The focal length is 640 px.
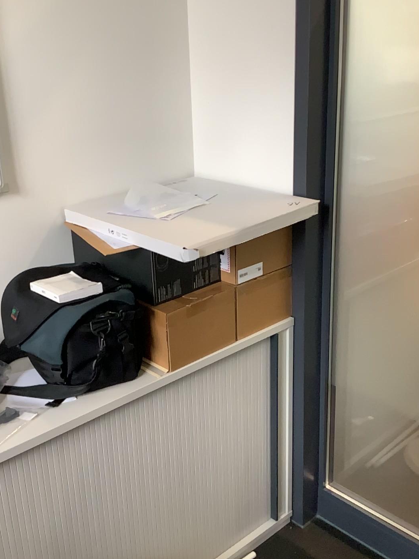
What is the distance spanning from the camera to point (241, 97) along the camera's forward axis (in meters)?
1.92

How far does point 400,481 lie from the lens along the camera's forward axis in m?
2.43

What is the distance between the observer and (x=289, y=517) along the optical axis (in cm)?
221

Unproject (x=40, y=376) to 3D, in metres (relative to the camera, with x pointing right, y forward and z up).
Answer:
(-0.43, 1.61, -0.24)

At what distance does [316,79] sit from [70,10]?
70 cm

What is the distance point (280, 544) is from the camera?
7.03ft

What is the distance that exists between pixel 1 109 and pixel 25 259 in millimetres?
420

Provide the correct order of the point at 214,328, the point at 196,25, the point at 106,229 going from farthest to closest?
the point at 196,25
the point at 214,328
the point at 106,229

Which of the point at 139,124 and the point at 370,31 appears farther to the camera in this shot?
the point at 139,124

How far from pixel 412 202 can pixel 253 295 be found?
57cm

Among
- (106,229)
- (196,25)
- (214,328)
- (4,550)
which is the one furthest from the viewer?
(196,25)

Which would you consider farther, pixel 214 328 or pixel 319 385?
pixel 319 385

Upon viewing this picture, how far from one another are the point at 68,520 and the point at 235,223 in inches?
33.6

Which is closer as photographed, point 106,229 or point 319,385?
point 106,229

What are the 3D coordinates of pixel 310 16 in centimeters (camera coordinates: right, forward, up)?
(27, 167, 69)

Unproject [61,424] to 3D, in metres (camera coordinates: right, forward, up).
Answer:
(-0.35, 1.49, -0.34)

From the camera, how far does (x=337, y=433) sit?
267 cm

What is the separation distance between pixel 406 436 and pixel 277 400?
2.94 feet

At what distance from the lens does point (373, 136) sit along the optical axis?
1.81 meters

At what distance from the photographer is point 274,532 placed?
7.18 ft

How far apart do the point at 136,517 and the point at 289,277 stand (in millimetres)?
809

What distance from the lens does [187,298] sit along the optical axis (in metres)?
1.68

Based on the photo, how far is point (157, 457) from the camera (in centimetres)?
177
